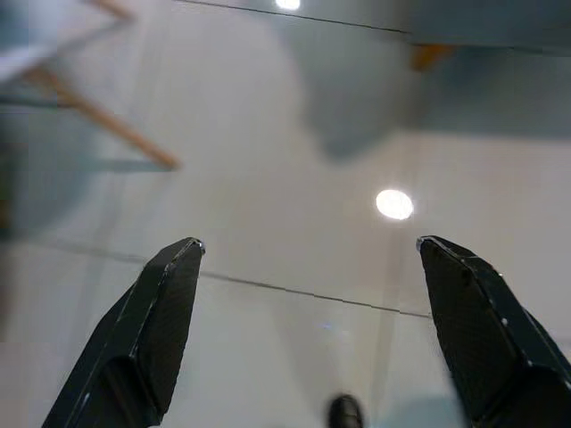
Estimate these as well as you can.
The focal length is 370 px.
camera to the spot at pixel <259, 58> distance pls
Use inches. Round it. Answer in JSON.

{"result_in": 34}

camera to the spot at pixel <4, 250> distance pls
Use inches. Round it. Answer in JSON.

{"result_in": 33}

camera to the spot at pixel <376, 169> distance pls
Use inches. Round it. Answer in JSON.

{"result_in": 32}

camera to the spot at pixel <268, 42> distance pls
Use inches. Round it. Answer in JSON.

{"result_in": 34}

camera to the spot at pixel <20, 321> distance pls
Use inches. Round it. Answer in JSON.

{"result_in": 32}

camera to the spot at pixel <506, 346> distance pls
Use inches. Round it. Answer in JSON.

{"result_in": 3}

